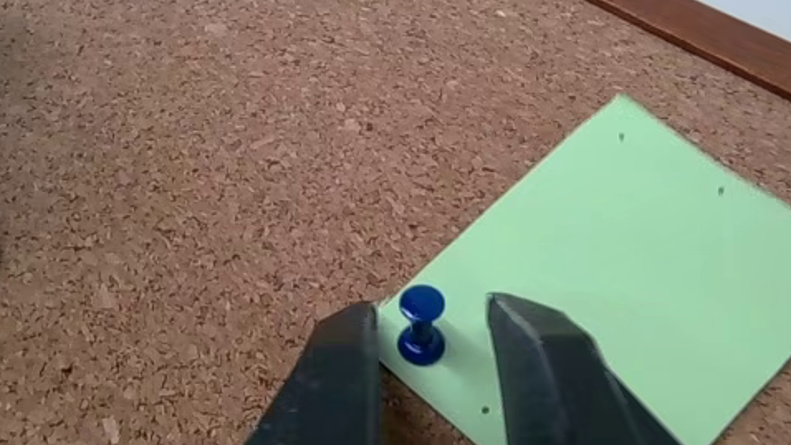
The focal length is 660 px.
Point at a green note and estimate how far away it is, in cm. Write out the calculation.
Position in the image: (646, 260)
Edge pixels: (501, 196), (742, 410)
Size in pixels = √((742 - 501)² + (410 - 196)²) = 322 px
Actual size ≈ 5.4 cm
Depth = focal length · actual size / size in pixels = 660 · 5.4 / 322 = 11.1 cm
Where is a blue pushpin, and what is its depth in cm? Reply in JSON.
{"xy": [422, 326], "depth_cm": 9.9}
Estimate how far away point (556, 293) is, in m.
0.111
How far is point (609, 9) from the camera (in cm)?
16.7
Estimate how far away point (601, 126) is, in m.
0.138
